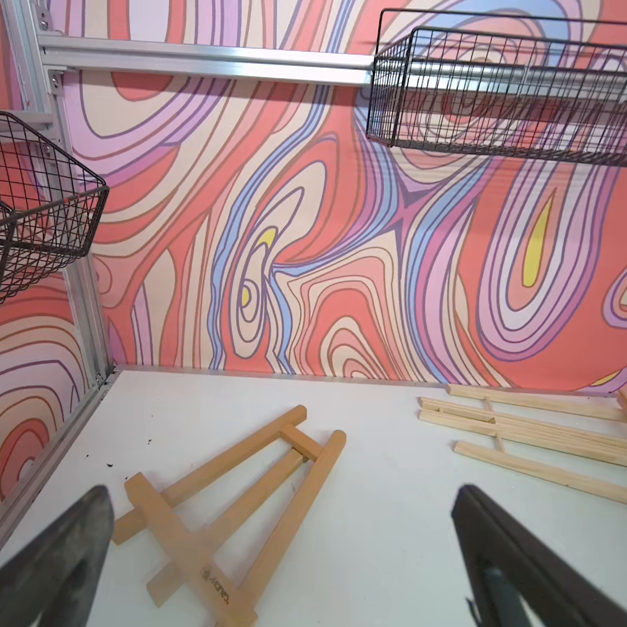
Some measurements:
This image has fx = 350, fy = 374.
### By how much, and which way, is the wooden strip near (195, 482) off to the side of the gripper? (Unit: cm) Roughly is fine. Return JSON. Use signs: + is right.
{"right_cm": -11}

